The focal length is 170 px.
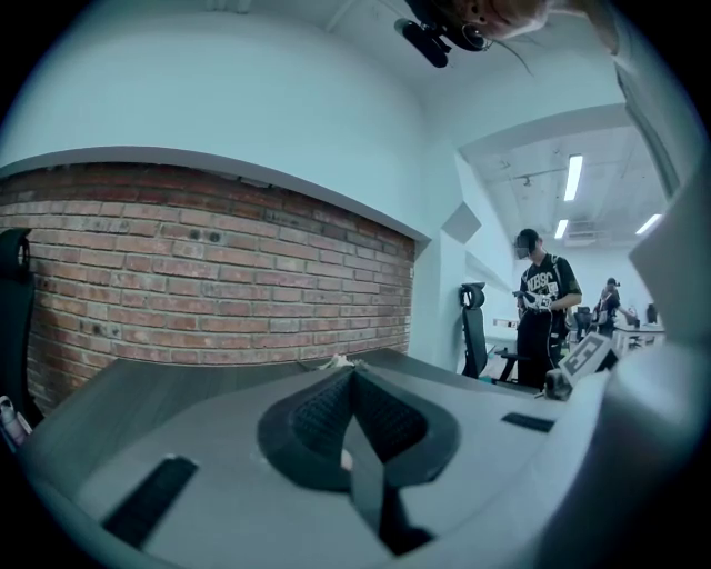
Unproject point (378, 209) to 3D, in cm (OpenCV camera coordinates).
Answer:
(10.6, -33.5, 70.2)

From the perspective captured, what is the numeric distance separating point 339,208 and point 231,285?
1.813 ft

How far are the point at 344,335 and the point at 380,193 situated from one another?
2.203ft

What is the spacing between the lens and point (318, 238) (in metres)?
0.681

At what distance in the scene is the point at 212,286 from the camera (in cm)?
45.6

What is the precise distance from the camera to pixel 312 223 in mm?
664

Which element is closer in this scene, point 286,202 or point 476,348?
point 286,202

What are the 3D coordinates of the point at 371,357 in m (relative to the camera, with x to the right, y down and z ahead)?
(0.080, 0.336, 0.740)

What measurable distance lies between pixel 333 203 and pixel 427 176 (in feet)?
2.511

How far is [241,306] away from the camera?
51.1 cm

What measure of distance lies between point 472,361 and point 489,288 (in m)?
2.151

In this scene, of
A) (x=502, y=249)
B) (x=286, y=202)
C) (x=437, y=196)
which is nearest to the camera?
(x=286, y=202)

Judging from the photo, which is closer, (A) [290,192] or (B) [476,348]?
(A) [290,192]

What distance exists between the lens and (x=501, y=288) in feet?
8.989

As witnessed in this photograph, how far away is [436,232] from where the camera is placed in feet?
3.060

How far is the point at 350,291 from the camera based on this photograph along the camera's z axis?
0.772 metres

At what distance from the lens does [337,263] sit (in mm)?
732
